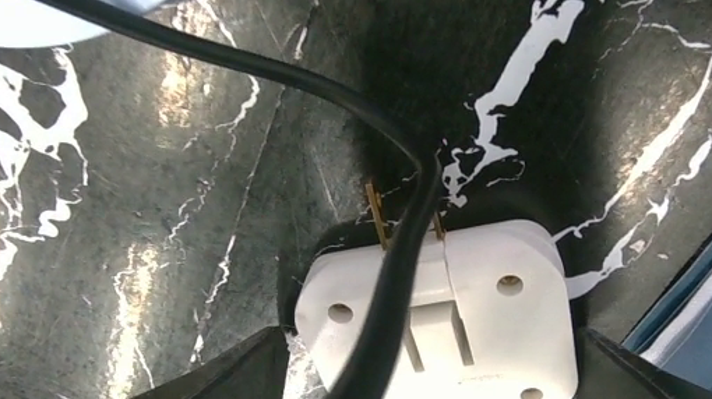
How far do the fingertips need to slide left or right to match up with the white plug in meters?
0.014 meters right
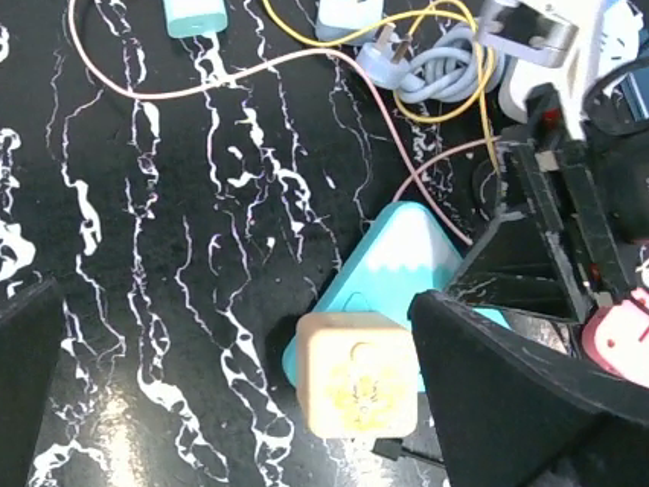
How far do the fingertips need to slide left or right to match up with the beige socket cube in meters?
0.056 meters right
